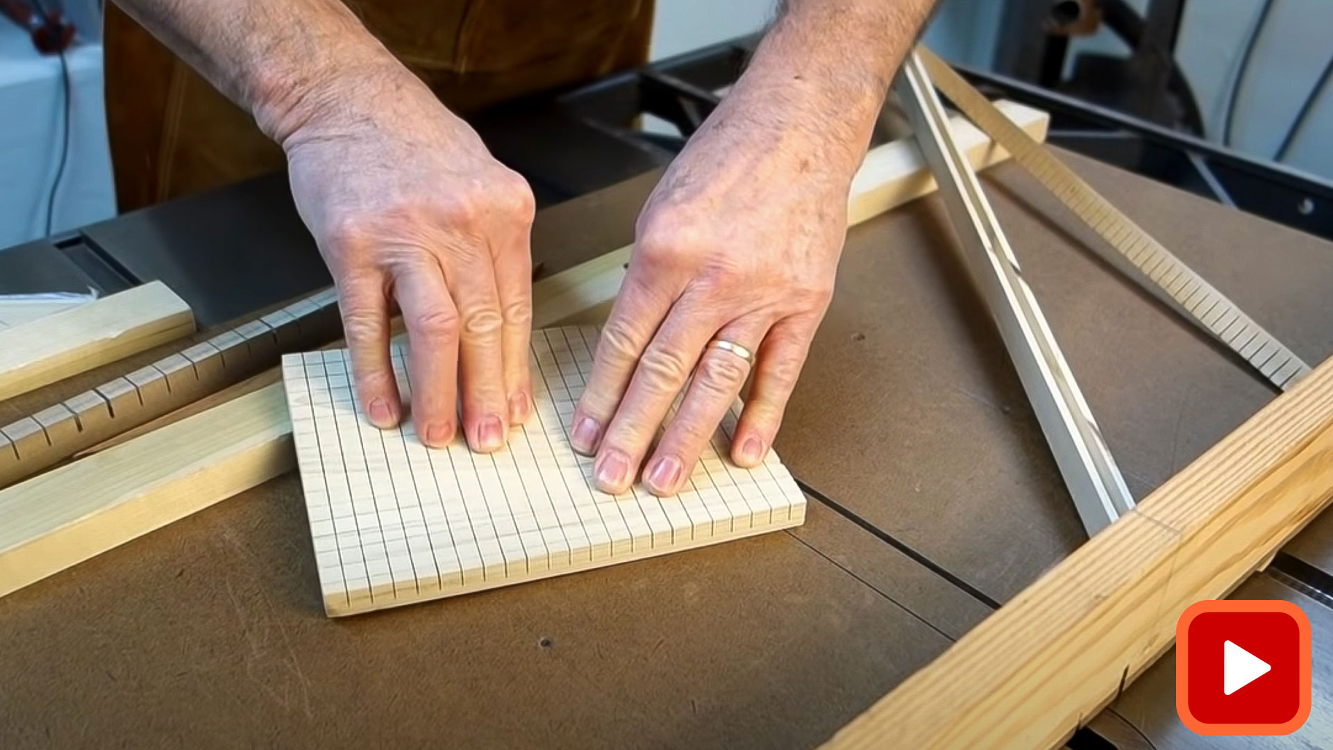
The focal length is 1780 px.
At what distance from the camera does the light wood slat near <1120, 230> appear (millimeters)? 952mm
